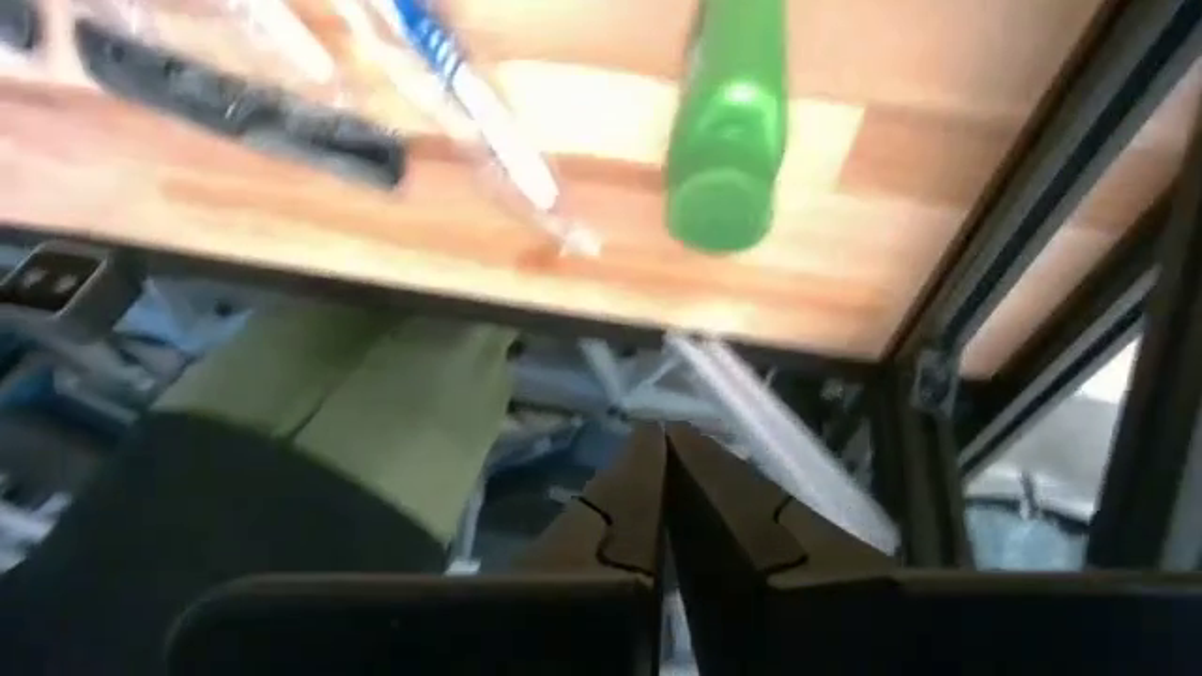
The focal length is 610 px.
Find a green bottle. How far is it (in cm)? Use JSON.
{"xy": [733, 115], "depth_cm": 12.5}
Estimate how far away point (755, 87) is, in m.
0.12
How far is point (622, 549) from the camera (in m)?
0.06
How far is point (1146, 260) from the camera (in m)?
0.21
